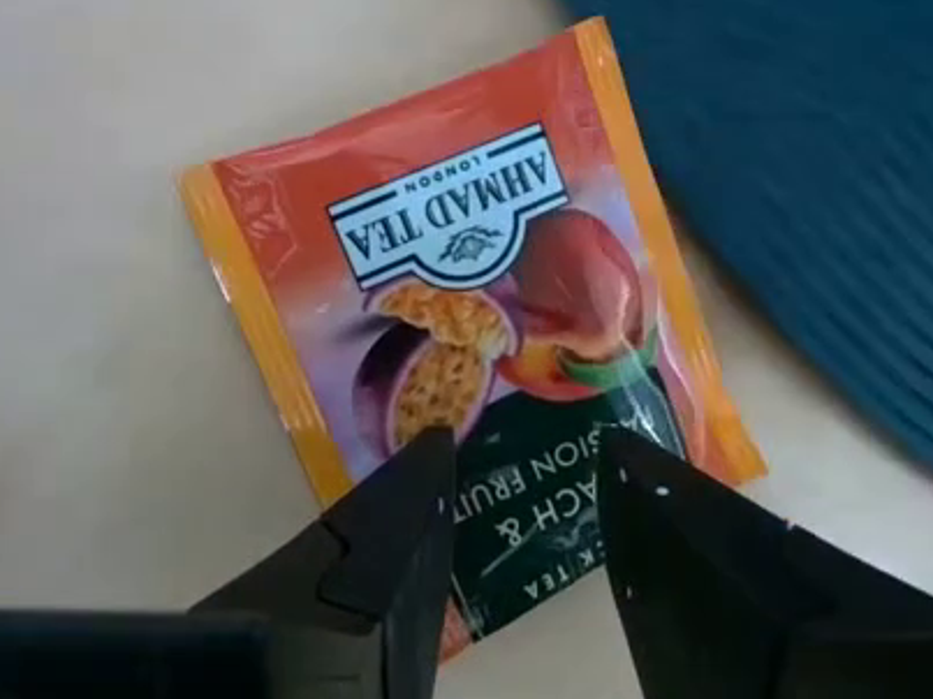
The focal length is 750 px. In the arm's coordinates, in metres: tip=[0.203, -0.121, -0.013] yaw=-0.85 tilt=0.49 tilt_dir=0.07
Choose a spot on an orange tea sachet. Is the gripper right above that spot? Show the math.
Orange tea sachet: at (461, 346)
Going straight down, the gripper lands at: (501, 460)
Gap right in the image ≈ -0.007 m
Gap up in the image ≈ 0.017 m
Image right, in the arm's axes = (cos(yaw), sin(yaw)) = (cos(-0.85), sin(-0.85)) = (0.660, -0.751)
Image up, in the arm's axes = (-sin(yaw), cos(yaw)) = (0.751, 0.660)
Move = gap right · image right + gap up · image up = -0.007 · (0.660, -0.751) + 0.017 · (0.751, 0.660) = (0.008, 0.016) m
New position = tip + move = (0.203, -0.121) + (0.008, 0.016) = (0.211, -0.105) m
Distance to move = √(0.008² + 0.016²) = 0.018 m
Lined up (within 0.02 m)? 0.018 < 0.02, so yes
